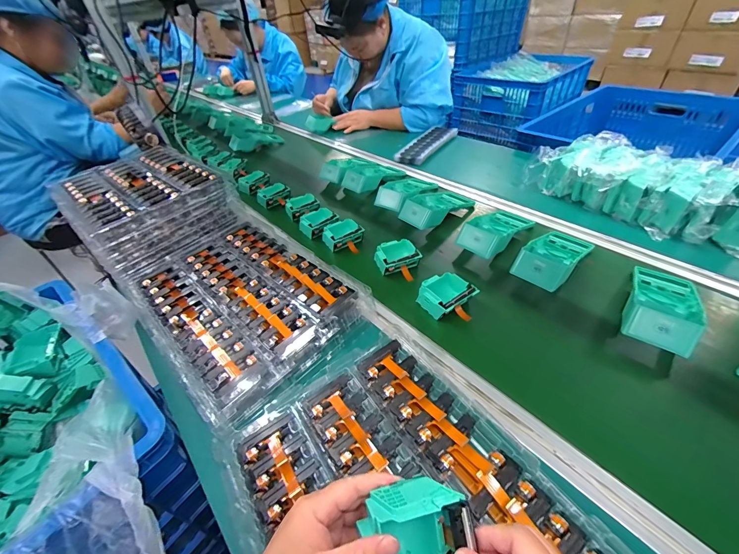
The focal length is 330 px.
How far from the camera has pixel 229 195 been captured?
67.7 centimetres

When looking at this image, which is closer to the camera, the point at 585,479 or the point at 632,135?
the point at 585,479

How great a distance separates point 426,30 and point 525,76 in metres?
0.992

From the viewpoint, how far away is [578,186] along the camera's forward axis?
2.451 feet

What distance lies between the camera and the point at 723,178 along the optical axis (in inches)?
25.37

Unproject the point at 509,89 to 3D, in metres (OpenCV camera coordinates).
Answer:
(0.705, -0.941, 1.634)

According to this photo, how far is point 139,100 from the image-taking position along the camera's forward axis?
3.388 ft

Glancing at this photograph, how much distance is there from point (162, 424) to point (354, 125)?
3.803ft

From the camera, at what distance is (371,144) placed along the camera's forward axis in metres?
1.231

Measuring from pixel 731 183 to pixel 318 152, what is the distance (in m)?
1.225

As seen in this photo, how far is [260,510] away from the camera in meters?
0.326

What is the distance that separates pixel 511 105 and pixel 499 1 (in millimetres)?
696

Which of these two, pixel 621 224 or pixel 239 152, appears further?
pixel 239 152

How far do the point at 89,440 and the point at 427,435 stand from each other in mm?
350

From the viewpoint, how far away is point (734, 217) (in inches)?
22.91

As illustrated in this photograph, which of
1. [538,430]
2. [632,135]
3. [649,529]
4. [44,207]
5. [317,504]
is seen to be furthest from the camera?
[632,135]

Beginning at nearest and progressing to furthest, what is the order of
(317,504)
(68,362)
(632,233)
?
(317,504)
(68,362)
(632,233)

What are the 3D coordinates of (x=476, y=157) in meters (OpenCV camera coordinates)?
(0.351, -0.391, 1.064)

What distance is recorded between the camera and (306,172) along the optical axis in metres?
1.420

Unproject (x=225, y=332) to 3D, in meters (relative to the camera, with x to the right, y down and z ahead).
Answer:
(-0.207, 0.080, 0.466)

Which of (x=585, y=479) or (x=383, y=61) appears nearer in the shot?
(x=585, y=479)

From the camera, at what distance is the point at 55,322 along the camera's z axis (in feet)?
1.763

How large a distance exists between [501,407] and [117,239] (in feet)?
2.203
